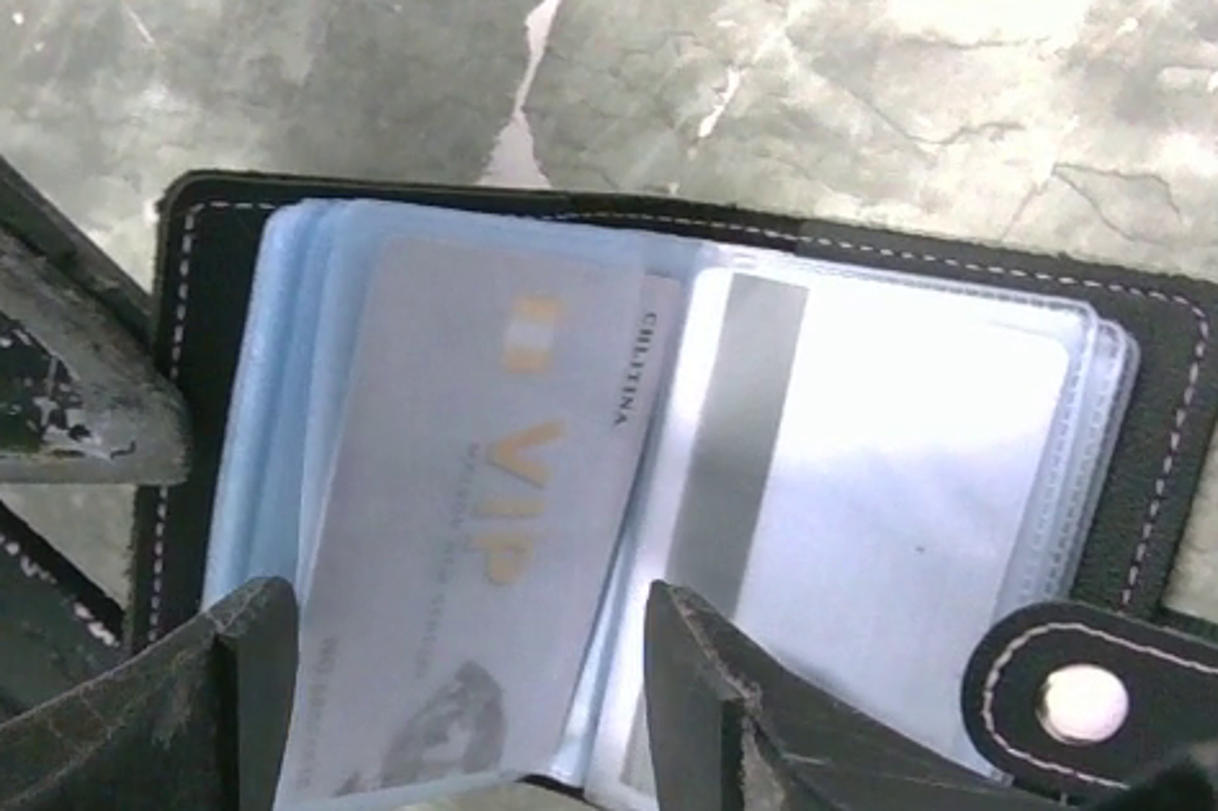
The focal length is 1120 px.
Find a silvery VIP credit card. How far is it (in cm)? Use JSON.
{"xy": [511, 348], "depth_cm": 15.1}
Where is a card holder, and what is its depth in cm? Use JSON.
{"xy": [1201, 680], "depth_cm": 12.4}
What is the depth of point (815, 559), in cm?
16.7
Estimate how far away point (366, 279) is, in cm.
13.4
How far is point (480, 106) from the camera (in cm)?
19.9
